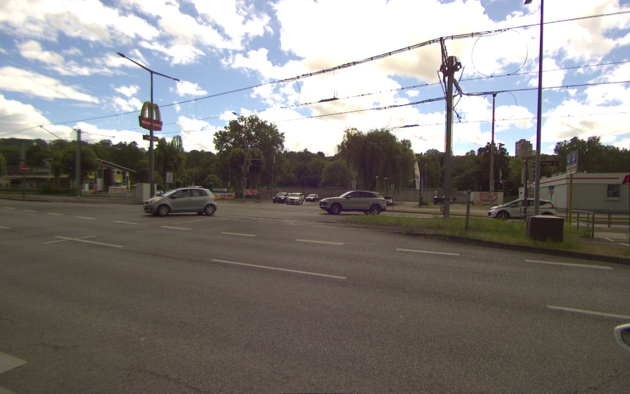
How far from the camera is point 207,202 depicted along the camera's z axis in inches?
715

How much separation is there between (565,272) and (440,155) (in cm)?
1072

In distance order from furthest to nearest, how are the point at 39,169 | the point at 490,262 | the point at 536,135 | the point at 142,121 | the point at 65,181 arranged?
the point at 39,169
the point at 65,181
the point at 142,121
the point at 536,135
the point at 490,262

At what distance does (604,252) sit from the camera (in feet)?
24.6

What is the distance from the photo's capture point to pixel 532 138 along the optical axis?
1425 cm

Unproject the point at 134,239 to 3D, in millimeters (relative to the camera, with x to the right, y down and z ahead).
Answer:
(-5139, 1082, 9051)

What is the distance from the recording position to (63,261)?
20.8 feet

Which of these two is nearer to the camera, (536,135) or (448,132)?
(536,135)

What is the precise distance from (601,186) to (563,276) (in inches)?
1672

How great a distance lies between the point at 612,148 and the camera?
69.7 metres

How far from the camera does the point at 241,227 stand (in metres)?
11.9

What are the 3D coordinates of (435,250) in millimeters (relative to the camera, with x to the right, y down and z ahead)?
(3015, 1238, 8214)

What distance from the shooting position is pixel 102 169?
249 feet

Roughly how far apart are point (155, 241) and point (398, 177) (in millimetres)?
54255

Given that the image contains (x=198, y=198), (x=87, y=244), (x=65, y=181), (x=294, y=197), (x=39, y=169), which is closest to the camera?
(x=87, y=244)

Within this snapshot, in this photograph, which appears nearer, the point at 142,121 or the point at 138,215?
the point at 138,215

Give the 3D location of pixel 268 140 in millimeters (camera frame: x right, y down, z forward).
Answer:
(-9573, -11239, 63764)

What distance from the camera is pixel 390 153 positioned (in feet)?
198

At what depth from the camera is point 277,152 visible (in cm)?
6972

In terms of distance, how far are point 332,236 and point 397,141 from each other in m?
61.0

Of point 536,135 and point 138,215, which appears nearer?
point 536,135

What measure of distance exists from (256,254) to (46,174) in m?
89.9

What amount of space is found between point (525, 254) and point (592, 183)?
40.5 metres
